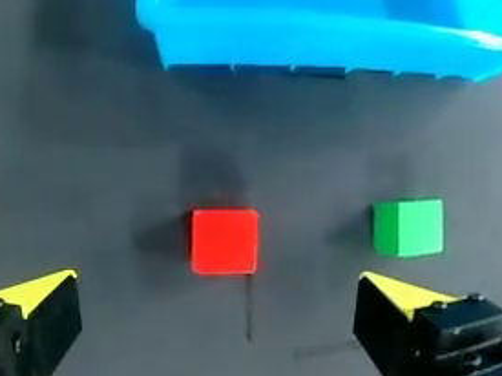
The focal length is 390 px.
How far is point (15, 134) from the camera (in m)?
0.204
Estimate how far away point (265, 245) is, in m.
0.200
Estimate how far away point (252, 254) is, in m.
0.170
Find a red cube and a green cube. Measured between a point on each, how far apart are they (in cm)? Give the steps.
Red cube: pixel (225, 234), depth ≈ 17.1 cm
Green cube: pixel (407, 225), depth ≈ 17.7 cm
Offset across the image ≈ 9.4 cm
Depth offset = 17.7 - 17.1 = 0.6 cm
Total distance = √(offset across the image² + depth offset²) = √(9.4² + 0.6²) = 9.4 cm
